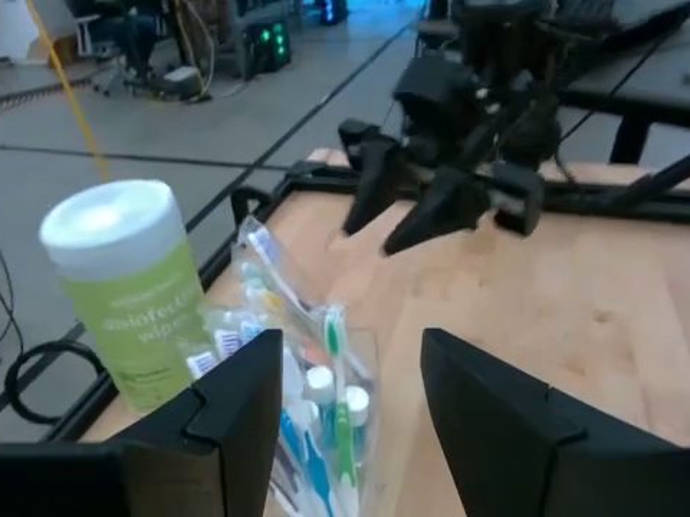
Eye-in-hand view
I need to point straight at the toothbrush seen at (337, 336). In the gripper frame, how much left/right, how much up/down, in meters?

right 0.008 m, down 0.086 m

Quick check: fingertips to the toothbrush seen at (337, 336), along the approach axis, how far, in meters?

0.159 m

